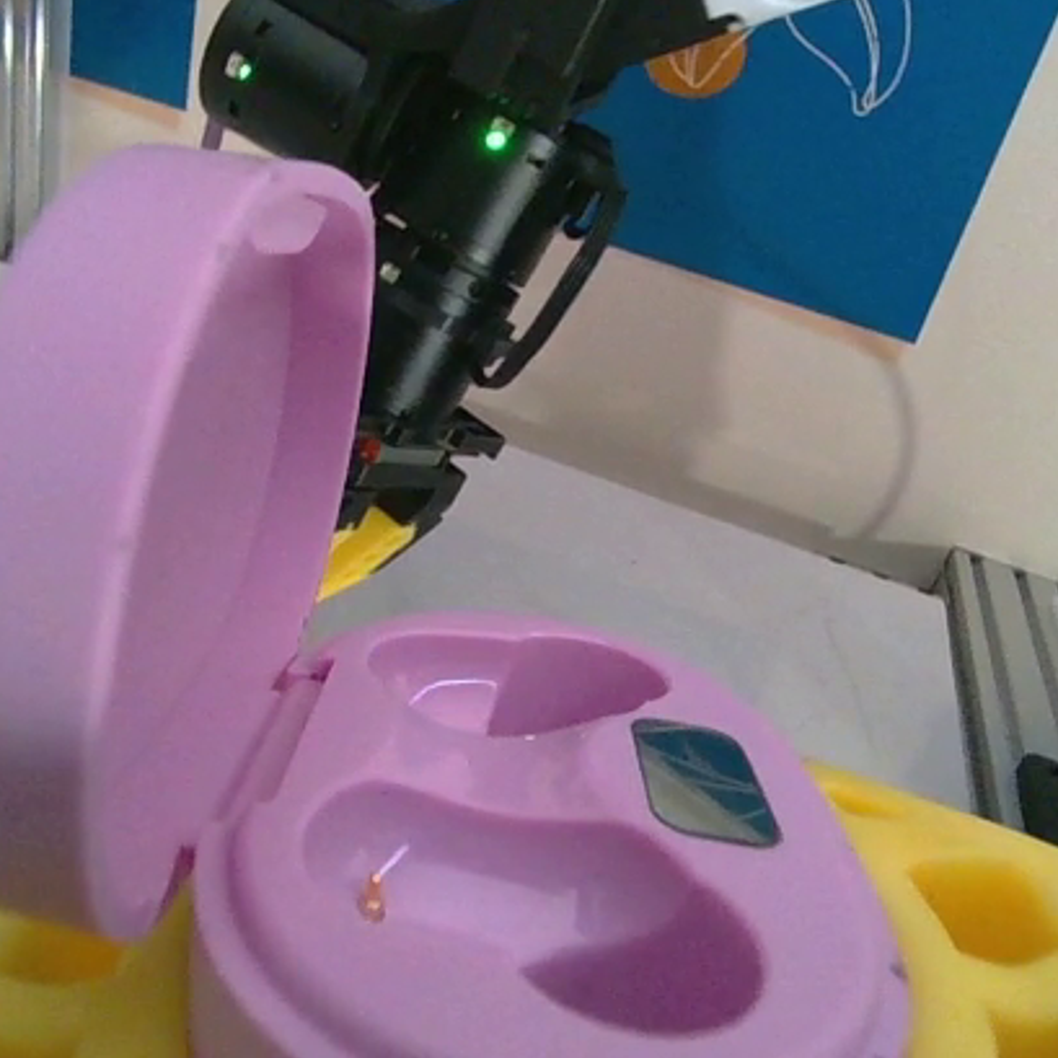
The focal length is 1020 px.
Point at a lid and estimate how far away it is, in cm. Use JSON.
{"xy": [130, 492], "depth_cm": 4.9}
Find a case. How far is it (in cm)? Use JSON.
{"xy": [459, 834], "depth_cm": 6.3}
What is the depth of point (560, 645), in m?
0.087
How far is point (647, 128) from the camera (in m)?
0.645
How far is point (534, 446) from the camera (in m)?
0.751
